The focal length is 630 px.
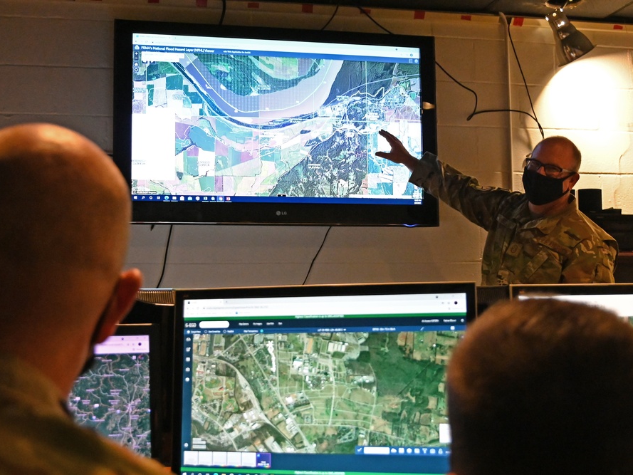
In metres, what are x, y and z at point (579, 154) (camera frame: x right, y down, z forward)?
(1.18, -0.37, 2.84)

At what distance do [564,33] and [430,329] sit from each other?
253 centimetres

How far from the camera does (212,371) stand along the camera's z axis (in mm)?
1102

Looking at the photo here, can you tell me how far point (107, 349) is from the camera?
3.75 feet

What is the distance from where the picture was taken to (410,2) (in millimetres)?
3239

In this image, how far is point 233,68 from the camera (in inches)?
113

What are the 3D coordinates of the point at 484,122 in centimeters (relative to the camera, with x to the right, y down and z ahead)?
(88, -60, 332)

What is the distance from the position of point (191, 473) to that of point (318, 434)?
9.1 inches

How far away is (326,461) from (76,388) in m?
0.47

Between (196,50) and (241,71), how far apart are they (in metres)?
0.22

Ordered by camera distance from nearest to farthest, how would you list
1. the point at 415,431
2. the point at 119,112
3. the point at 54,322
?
1. the point at 54,322
2. the point at 415,431
3. the point at 119,112

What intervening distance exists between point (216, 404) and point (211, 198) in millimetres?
1821

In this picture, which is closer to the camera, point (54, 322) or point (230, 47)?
point (54, 322)

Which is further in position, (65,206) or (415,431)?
(415,431)

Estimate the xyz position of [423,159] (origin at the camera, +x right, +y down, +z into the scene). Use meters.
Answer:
(0.50, -0.36, 2.94)

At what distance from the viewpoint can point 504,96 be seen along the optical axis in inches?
132

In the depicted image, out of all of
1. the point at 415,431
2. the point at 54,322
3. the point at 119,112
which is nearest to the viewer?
the point at 54,322

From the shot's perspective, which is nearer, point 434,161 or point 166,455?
point 166,455

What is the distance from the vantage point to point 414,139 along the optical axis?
3.02 metres

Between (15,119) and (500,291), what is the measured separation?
2541 millimetres

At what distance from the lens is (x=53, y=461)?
436 millimetres

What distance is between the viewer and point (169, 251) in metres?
2.98

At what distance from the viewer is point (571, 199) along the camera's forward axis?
9.41 ft
